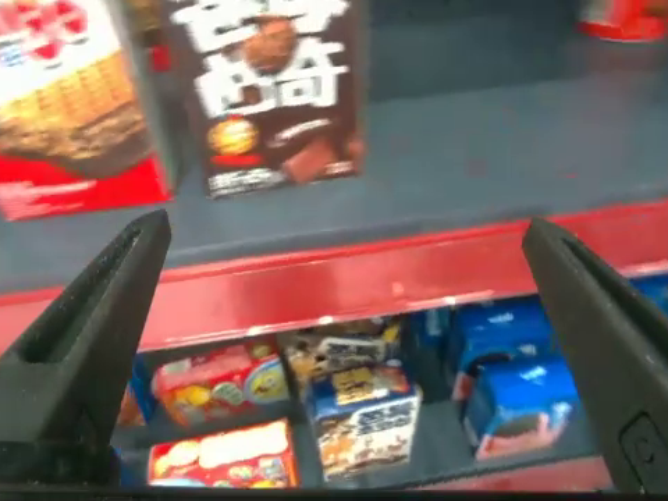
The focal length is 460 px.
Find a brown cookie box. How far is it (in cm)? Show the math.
Position in the image: (269, 84)
Opposite edges: (183, 98), (361, 98)
Size in pixels = 361 - 183 = 178 px
Real size ≈ 9.0 cm
Distance from the camera = focal length * real size / size in pixels = 460 * 9.0 / 178 = 23.3 cm
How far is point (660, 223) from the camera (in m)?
0.245
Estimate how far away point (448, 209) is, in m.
0.246
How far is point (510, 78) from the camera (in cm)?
34.9
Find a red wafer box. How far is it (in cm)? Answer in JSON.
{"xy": [32, 112], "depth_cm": 22.4}
